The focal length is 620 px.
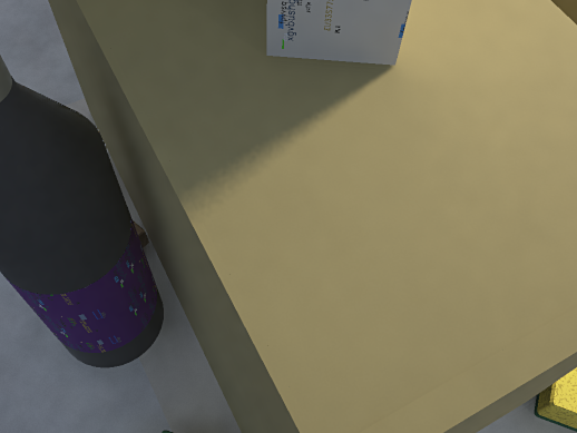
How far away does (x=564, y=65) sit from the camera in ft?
0.966

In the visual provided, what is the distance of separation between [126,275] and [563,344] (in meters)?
0.286

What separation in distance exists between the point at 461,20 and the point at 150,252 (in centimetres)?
36.7

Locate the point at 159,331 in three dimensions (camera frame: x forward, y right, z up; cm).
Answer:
(53.6, -11.0, -9.8)

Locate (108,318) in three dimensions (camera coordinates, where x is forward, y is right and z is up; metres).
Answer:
(0.440, -0.127, -0.072)

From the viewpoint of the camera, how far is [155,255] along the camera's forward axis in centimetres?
57.3

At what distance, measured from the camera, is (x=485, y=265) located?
0.239 m

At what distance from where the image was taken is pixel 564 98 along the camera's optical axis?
0.931 ft

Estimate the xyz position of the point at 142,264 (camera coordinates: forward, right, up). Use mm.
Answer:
(446, -105, -34)

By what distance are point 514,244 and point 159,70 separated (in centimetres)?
17.2

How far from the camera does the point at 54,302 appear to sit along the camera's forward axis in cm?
39.6

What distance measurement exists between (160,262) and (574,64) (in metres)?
0.391

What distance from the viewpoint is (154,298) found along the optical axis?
1.632 ft

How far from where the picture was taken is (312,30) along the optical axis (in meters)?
0.274

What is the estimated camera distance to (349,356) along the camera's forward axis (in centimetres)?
21.9

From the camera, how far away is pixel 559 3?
0.408 metres
